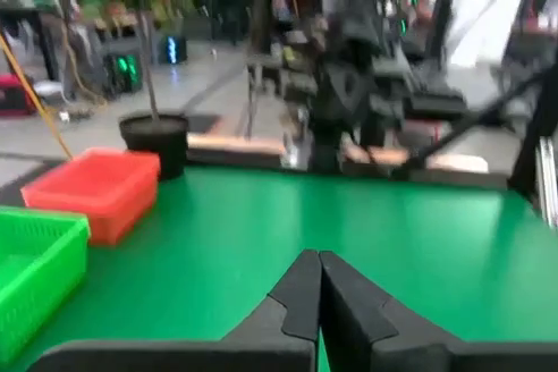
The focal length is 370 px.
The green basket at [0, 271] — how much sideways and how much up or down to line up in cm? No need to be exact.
left by 33; down by 15
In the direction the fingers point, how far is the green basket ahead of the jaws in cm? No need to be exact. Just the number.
26
